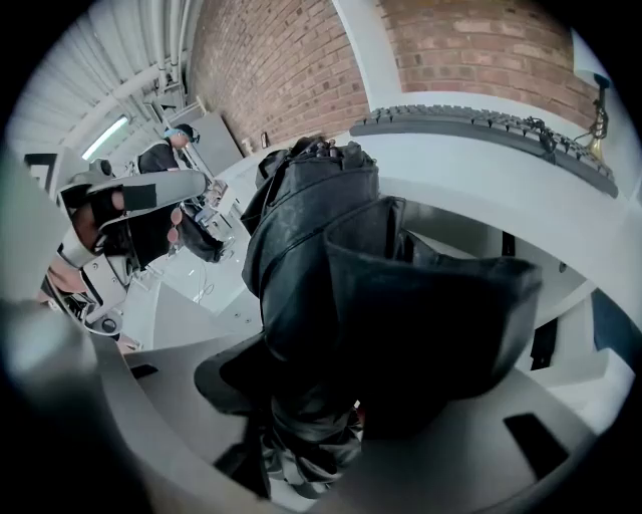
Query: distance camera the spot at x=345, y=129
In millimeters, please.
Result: Somewhere near 688 mm.
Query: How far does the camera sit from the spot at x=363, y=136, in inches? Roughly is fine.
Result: It's roughly 8 in from the lens.
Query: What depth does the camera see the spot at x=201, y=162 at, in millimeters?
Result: Roughly 1446 mm.
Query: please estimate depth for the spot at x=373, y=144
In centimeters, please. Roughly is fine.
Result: 16 cm or so.
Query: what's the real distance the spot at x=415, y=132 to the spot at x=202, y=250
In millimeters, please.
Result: I get 1892 mm.
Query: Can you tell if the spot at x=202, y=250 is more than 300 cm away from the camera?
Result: no
